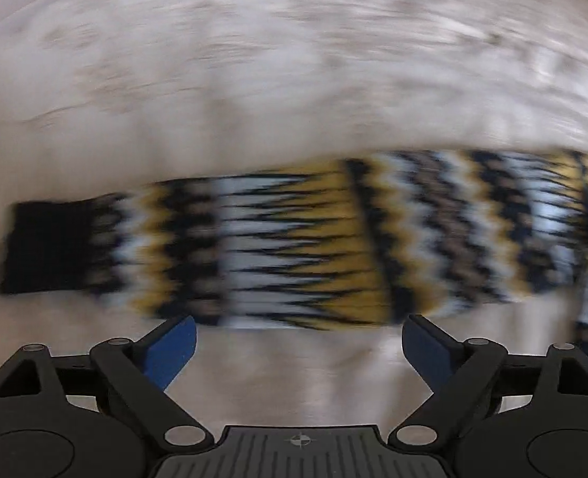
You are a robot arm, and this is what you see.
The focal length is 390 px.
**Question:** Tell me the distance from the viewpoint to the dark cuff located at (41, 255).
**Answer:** 20.3 centimeters

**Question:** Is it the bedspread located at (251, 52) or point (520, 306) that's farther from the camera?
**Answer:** the bedspread located at (251, 52)

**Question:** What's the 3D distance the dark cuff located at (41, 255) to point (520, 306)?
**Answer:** 31.1 centimeters

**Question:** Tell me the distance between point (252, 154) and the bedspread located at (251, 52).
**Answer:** 12.5 centimeters

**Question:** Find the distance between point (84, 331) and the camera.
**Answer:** 18.9 centimeters

